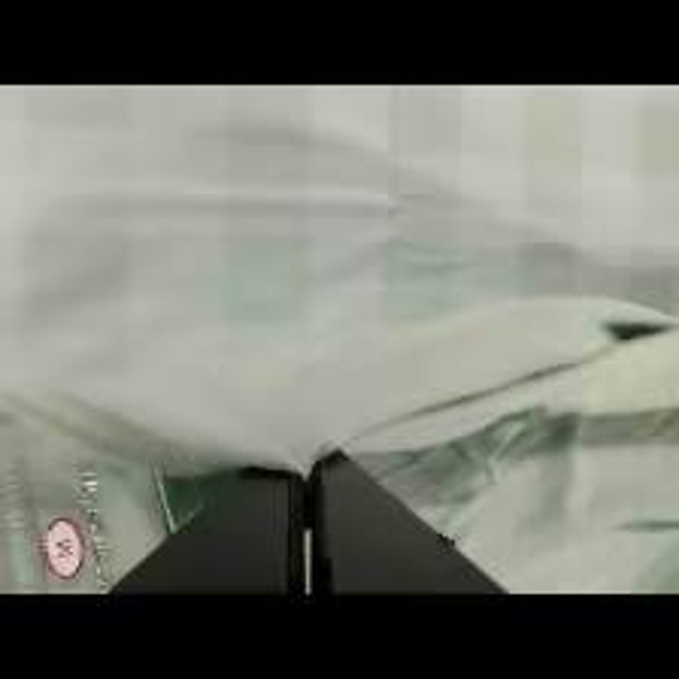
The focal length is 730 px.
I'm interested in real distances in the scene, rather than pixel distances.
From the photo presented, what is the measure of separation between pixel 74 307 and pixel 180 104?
0.295 ft

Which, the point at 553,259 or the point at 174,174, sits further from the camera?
the point at 553,259

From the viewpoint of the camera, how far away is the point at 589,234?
38.4 centimetres

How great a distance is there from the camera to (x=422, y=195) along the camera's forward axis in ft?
1.107

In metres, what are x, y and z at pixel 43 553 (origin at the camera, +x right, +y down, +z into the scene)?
(-0.106, 0.079, 0.284)

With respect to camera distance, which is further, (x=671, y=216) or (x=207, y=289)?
(x=671, y=216)

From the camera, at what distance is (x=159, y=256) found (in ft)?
0.945

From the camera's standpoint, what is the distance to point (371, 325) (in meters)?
0.334

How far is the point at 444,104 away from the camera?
0.339 metres

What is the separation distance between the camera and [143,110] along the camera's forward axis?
28.1cm

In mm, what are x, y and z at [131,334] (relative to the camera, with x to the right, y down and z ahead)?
(-73, -6, 288)

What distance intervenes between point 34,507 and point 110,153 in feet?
0.457

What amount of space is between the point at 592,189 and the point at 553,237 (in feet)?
0.121

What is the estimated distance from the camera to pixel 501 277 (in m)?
0.361

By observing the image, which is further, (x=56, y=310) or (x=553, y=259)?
(x=553, y=259)

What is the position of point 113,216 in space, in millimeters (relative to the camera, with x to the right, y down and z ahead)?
(-78, -52, 279)

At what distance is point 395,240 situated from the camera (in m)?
0.333

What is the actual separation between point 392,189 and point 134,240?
119 millimetres

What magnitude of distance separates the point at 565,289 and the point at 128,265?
0.225 m

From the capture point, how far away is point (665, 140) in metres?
0.401

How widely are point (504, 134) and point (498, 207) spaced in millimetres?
35
